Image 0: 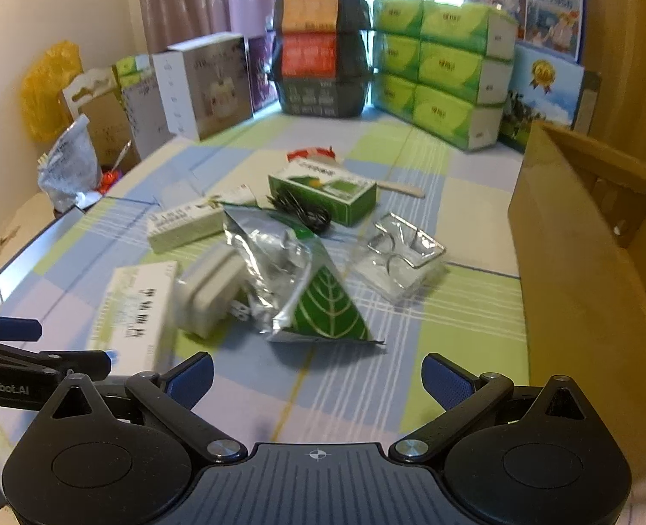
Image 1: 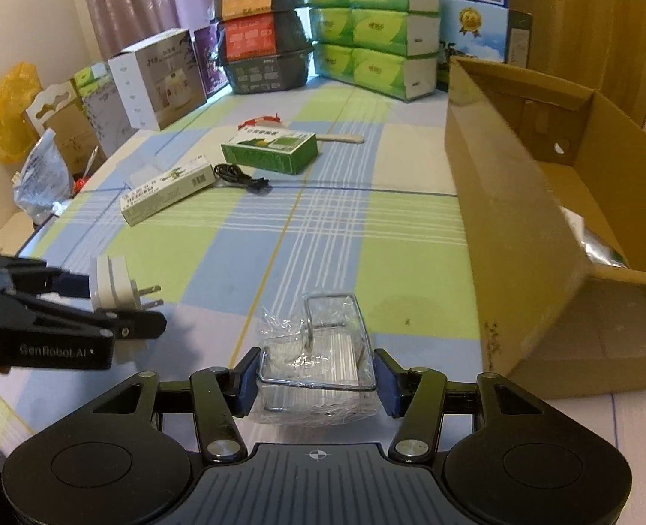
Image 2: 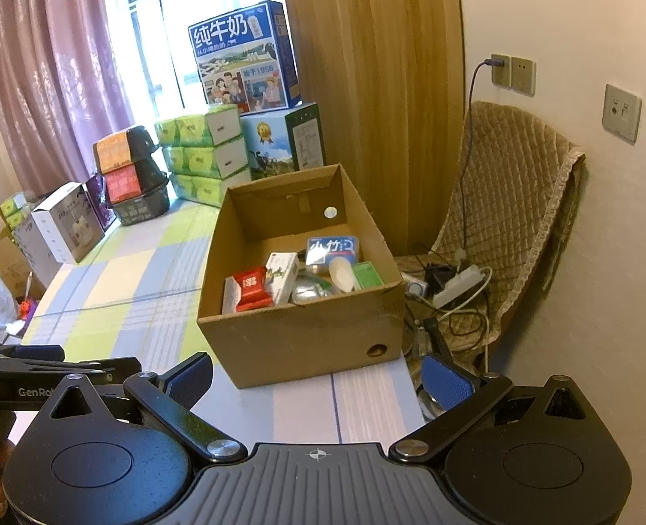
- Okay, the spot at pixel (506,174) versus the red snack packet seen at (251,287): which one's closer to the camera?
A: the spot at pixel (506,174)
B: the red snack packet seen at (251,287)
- B: the red snack packet seen at (251,287)
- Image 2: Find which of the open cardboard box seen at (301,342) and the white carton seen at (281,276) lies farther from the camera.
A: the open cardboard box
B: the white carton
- B: the white carton
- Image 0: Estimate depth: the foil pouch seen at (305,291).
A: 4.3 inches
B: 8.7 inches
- B: 8.7 inches
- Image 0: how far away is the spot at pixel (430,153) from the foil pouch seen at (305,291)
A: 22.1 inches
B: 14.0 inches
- B: 14.0 inches
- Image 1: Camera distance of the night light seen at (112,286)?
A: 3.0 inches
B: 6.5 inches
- B: 6.5 inches
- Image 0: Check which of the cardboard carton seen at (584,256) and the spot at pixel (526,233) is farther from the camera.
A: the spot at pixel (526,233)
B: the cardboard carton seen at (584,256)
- A: the spot at pixel (526,233)
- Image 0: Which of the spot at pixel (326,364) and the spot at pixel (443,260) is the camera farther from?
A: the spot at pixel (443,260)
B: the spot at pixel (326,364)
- A: the spot at pixel (443,260)
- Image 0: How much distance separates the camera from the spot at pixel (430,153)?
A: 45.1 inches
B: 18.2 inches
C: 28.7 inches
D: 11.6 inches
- B: 18.2 inches
